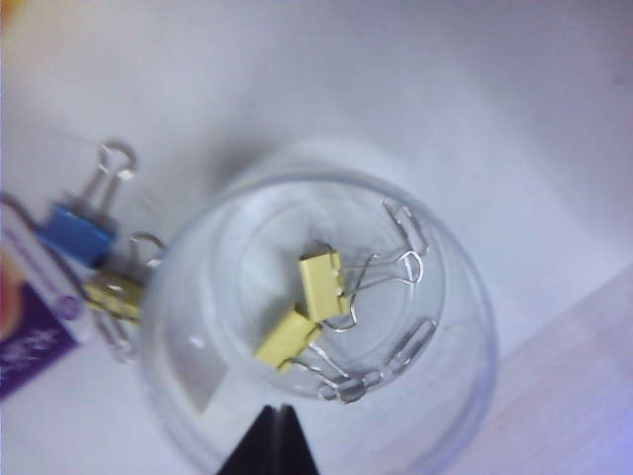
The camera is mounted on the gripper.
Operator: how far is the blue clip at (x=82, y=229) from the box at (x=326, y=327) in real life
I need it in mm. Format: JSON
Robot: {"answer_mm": 106}
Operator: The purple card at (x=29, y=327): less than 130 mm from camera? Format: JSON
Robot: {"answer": false}
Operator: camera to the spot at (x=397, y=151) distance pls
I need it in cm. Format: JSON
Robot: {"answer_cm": 17.3}
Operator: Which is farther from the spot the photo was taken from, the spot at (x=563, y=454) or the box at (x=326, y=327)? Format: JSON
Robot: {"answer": "spot at (x=563, y=454)"}
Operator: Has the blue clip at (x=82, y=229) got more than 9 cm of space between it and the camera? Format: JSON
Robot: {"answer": true}
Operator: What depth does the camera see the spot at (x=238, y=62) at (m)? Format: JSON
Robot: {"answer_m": 0.170}
